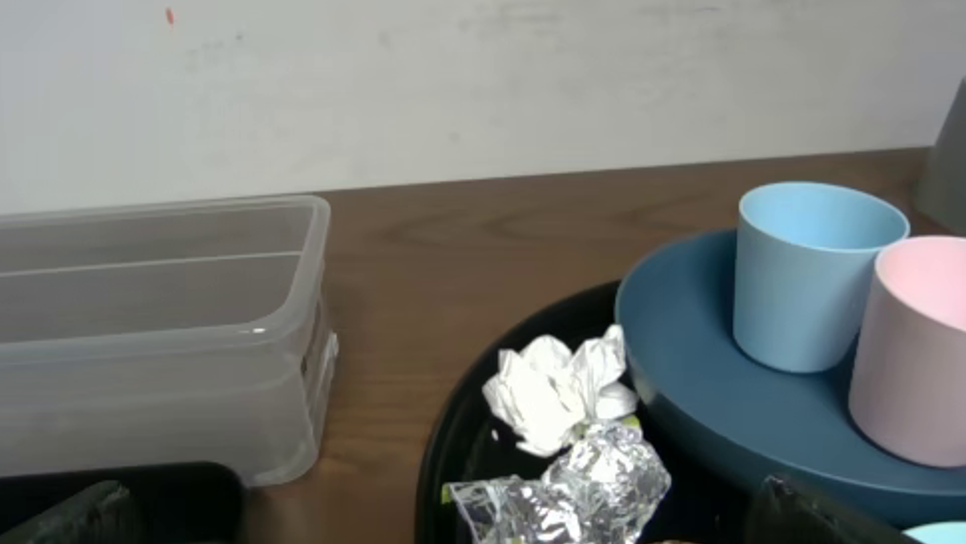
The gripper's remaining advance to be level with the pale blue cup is 25 cm.
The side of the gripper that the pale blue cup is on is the right.
